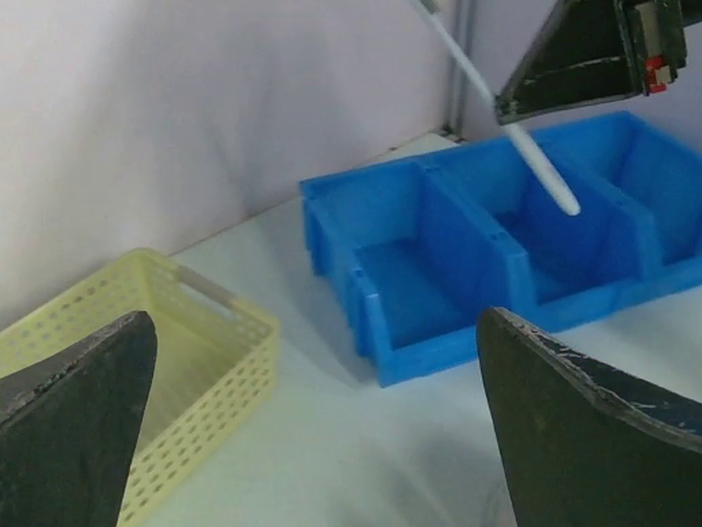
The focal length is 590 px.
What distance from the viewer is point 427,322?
0.644m

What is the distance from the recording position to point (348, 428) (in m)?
0.545

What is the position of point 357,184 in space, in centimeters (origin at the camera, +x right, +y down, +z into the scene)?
(0.7, -9.3, 67.9)

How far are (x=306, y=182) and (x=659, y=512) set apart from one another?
2.002 ft

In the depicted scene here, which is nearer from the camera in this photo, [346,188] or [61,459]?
[61,459]

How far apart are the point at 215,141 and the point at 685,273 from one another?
0.553m

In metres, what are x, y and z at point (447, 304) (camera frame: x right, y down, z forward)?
(0.107, 0.046, 0.666)

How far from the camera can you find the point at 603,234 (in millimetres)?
651

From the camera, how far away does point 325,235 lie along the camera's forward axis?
0.628m

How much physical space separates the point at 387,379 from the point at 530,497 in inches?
17.34

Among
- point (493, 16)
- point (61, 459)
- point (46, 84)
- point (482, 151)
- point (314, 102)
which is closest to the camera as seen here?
point (61, 459)

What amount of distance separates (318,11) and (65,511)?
0.735 metres

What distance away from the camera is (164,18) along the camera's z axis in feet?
1.978

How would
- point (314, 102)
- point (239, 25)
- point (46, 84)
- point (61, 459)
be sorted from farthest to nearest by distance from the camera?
point (314, 102)
point (239, 25)
point (46, 84)
point (61, 459)

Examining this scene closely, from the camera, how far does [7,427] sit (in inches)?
3.08

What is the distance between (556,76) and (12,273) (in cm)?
57.7

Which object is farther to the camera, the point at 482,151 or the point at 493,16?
the point at 493,16

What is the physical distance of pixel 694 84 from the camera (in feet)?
2.392

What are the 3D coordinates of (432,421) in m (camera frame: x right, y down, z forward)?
(0.075, 0.147, 0.551)

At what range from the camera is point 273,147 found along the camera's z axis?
2.603 ft

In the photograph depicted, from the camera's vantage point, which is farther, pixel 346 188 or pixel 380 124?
pixel 380 124

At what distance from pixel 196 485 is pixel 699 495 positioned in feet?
1.629

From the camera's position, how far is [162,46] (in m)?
0.616
